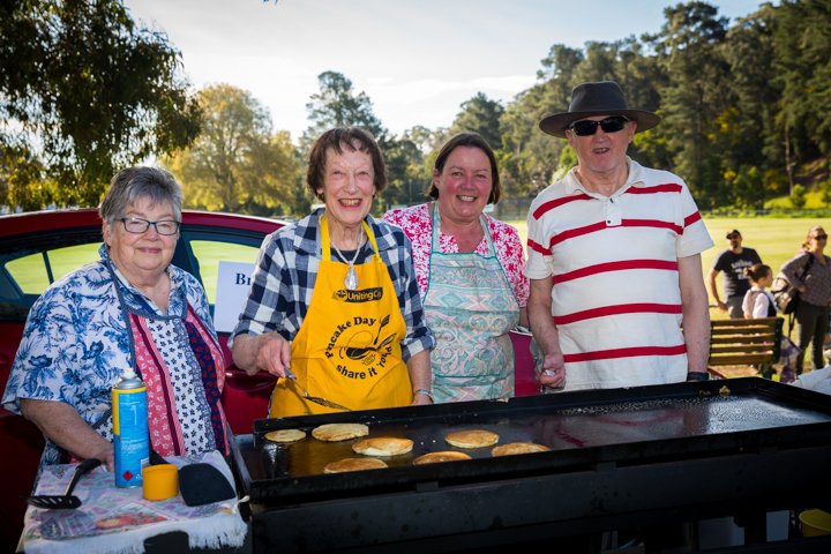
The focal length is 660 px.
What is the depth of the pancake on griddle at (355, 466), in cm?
186.3
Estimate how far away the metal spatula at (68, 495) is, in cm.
154.7
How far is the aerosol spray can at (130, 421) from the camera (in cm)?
170.5
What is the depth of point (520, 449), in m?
1.945
